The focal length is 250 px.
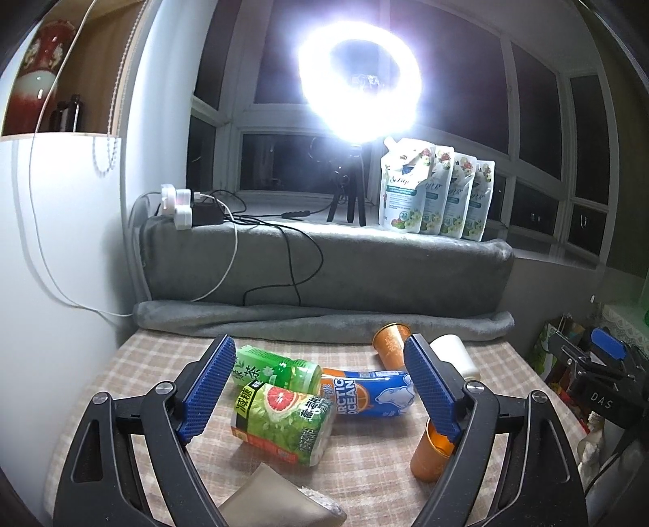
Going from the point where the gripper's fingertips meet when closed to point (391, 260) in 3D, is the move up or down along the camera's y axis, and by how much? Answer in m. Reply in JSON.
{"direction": "up", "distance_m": 0.053}

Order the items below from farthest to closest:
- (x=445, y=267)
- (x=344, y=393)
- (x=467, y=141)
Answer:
(x=467, y=141), (x=445, y=267), (x=344, y=393)

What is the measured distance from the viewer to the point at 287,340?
17.73 inches

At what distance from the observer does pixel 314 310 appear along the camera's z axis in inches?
18.51

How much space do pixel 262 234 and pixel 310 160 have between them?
0.84 metres

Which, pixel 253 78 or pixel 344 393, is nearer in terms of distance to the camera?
pixel 344 393

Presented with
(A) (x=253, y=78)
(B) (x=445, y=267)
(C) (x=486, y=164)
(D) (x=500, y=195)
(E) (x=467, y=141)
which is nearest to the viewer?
(B) (x=445, y=267)

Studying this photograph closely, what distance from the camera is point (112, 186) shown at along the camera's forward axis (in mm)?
350

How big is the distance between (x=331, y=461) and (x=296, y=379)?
115 millimetres

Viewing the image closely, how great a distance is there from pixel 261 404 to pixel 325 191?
1099 millimetres

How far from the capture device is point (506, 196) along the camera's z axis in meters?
1.18

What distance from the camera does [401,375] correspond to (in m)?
0.30

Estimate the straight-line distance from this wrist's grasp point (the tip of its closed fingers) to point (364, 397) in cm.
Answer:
19.9

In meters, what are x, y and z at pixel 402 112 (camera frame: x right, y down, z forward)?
(0.178, -0.343, 0.444)

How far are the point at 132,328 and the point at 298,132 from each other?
1035mm

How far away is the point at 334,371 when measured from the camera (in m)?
0.31

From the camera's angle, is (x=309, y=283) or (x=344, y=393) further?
(x=309, y=283)

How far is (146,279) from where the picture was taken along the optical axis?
442 millimetres

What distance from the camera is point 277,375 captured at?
297 mm

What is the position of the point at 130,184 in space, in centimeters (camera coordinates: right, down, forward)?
(-40.8, -18.3, 39.7)

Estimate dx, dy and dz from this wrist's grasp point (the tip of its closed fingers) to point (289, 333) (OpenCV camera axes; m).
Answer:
(-0.056, 0.082, 0.312)

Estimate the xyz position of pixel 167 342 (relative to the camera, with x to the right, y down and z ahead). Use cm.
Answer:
(-28.7, 13.6, 39.0)

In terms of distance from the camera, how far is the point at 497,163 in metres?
1.09

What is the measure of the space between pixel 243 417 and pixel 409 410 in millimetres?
234

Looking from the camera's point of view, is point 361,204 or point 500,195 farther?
point 500,195

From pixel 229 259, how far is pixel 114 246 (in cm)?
26.6

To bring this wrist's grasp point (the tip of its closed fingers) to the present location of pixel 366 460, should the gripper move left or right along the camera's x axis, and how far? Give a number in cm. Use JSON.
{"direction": "right", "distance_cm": 5.5}
